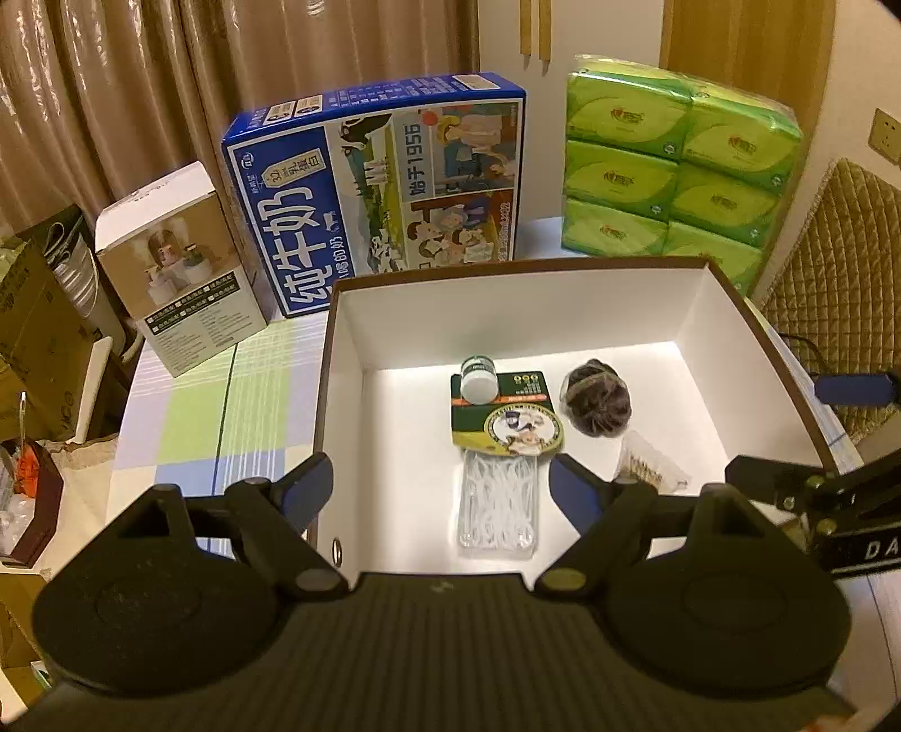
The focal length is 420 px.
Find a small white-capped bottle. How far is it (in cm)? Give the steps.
Position in the image: (478, 379)
Edges: (479, 356), (479, 405)
Size in pixels = 405 - 356 = 49 px
Physical size ~ 4.3 cm
Distance = focal length * physical size / size in pixels = 420 * 4.3 / 49 = 36.9 cm
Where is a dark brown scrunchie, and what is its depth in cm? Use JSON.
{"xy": [597, 398], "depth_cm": 32.6}
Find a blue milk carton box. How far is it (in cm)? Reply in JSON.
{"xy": [382, 186], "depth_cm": 37.2}
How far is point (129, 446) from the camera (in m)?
0.352
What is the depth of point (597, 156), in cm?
40.3
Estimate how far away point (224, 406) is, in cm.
38.9
